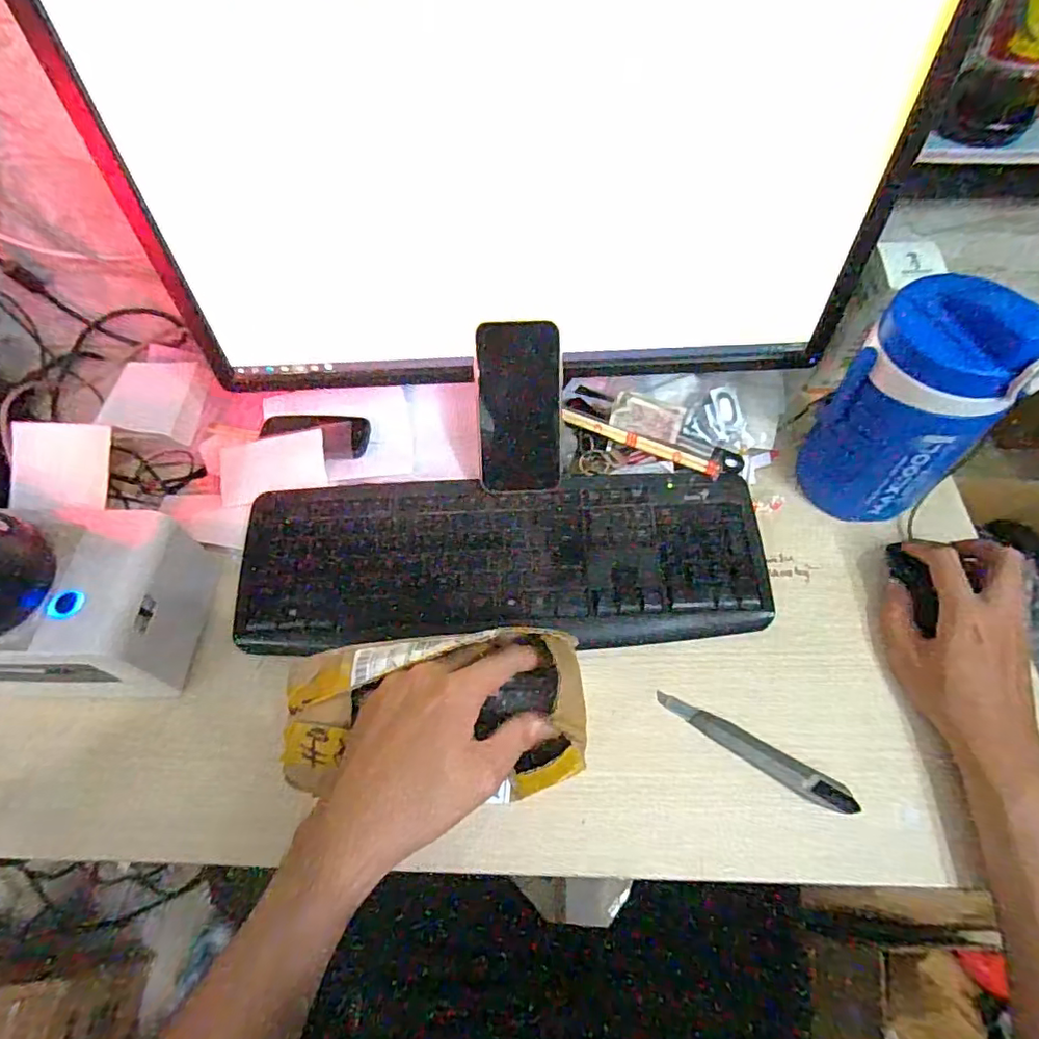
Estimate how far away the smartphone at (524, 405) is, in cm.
51.5
